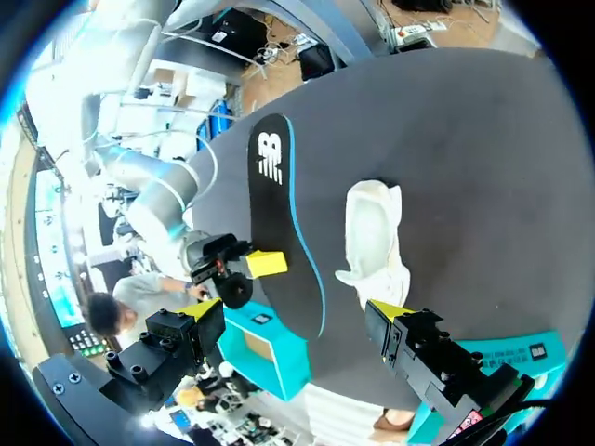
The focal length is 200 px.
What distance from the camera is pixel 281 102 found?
1.546 feet

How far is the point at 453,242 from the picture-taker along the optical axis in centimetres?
28.0

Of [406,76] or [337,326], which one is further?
[337,326]

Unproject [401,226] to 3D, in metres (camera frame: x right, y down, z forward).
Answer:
(0.205, -0.003, 0.344)

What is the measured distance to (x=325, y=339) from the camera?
49.9cm

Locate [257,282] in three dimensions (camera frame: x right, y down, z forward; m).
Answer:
(-0.128, 0.184, 0.642)

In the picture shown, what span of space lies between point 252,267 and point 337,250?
0.275 meters

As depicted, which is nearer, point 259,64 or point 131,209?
point 131,209

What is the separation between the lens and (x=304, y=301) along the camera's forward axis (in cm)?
20.1

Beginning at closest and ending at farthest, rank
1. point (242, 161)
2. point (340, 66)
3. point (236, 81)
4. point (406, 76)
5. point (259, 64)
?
point (406, 76) < point (242, 161) < point (340, 66) < point (259, 64) < point (236, 81)

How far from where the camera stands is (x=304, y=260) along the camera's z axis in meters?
0.188

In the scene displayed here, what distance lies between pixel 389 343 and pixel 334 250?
37.9 cm

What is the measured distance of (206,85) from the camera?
1.399 m

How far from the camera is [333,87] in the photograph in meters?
0.374

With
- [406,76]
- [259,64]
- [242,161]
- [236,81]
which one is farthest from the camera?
[236,81]

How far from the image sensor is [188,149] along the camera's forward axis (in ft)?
8.169

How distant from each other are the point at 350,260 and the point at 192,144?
2889 mm

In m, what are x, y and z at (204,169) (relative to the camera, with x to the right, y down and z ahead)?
(-0.403, -0.255, 0.771)

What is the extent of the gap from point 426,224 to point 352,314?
0.273m

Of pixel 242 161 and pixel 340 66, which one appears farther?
pixel 340 66

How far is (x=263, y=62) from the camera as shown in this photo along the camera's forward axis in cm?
139.6

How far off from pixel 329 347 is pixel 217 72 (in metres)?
2.201

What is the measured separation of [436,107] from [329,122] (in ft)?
0.800
